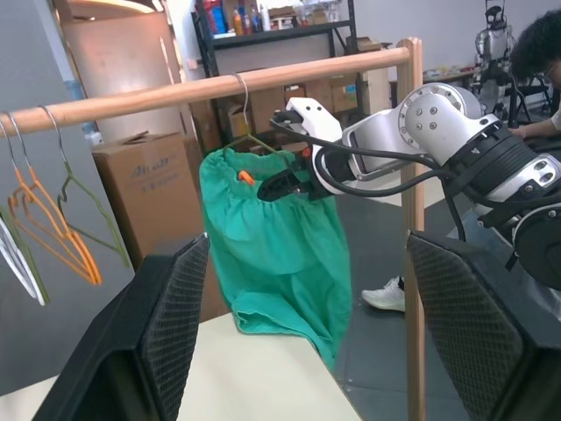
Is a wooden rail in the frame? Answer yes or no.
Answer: yes
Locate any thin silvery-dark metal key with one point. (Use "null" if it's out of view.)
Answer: null
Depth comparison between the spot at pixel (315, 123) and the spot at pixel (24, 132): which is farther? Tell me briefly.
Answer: The spot at pixel (24, 132).
